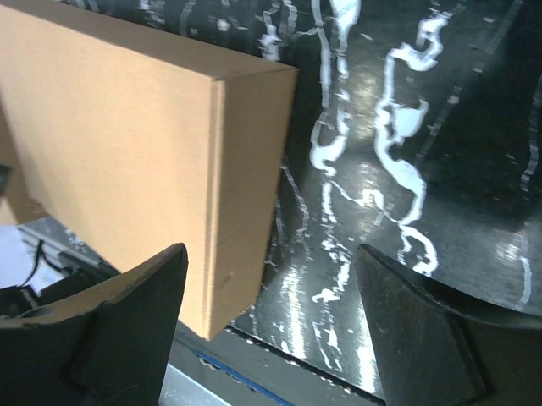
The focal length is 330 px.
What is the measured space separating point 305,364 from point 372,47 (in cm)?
24.2

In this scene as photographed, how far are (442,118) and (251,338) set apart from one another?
9.86 inches

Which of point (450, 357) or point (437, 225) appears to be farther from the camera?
point (437, 225)

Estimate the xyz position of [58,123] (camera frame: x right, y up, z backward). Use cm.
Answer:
(-15.9, 6.2, -24.1)

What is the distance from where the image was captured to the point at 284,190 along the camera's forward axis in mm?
220

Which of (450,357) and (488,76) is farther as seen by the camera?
(488,76)

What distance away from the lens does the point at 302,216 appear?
219 mm

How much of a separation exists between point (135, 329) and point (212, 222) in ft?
0.30

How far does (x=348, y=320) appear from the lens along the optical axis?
0.754 feet

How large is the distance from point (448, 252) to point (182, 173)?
146 millimetres

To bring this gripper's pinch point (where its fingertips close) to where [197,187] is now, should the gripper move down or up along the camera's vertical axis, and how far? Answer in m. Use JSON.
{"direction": "up", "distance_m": 0.030}

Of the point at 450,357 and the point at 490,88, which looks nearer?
the point at 450,357

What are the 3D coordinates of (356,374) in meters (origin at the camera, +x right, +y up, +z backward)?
(0.061, -0.125, -0.246)

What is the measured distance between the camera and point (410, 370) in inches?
3.53

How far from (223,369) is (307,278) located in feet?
0.64

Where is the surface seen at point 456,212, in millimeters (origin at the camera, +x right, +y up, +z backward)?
(89, -3, -161)

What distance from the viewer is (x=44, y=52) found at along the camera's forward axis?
0.705 ft

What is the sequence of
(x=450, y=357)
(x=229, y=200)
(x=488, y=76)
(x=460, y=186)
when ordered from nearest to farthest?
(x=450, y=357)
(x=488, y=76)
(x=460, y=186)
(x=229, y=200)

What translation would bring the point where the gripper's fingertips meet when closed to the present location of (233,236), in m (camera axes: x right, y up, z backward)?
(-0.023, 0.001, -0.053)

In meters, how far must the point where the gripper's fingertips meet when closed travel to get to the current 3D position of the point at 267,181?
0.07

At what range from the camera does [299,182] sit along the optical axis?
21.0cm

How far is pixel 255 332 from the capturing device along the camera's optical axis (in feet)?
1.00

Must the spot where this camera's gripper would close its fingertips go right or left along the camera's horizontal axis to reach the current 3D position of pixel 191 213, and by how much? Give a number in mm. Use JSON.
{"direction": "left", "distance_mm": 45}

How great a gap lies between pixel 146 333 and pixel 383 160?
13.5cm

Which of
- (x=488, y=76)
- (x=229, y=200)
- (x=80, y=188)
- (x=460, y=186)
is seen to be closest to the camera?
(x=488, y=76)

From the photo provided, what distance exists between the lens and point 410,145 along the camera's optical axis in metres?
0.16

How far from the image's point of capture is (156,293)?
0.358ft
